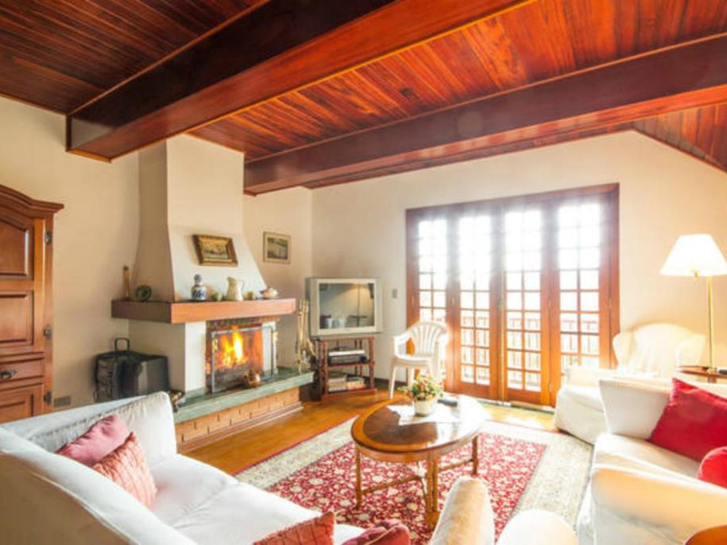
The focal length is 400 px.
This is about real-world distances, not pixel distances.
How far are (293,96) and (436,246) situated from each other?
254 centimetres

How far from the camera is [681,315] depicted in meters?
3.58

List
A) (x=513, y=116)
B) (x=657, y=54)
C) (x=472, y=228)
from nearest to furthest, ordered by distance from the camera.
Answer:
(x=657, y=54) → (x=513, y=116) → (x=472, y=228)

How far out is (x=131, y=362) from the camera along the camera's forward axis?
328cm

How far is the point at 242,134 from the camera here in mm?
3690

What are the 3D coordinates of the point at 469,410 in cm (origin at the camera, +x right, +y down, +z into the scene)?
(70, 91, 270)

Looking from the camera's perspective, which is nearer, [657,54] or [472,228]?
[657,54]

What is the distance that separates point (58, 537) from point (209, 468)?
1.01 m

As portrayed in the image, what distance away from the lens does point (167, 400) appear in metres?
2.08

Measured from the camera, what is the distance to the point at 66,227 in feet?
10.9

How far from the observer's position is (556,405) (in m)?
3.57

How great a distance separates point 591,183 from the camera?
396 centimetres

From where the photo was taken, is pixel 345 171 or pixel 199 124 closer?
pixel 199 124

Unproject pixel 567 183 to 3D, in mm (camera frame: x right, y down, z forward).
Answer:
(2030, -890, 4072)

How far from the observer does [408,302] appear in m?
4.98

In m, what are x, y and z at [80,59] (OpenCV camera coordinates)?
(-1.70, -1.28, 2.40)

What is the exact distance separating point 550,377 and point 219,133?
4000mm

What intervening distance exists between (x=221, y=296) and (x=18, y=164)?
181 cm

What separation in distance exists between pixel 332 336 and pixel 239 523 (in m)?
3.18

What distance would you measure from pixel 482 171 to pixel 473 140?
67.2 inches

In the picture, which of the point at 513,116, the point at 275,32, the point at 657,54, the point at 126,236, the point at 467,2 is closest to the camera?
the point at 467,2

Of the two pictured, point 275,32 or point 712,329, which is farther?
point 712,329

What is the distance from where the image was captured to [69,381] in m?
3.32
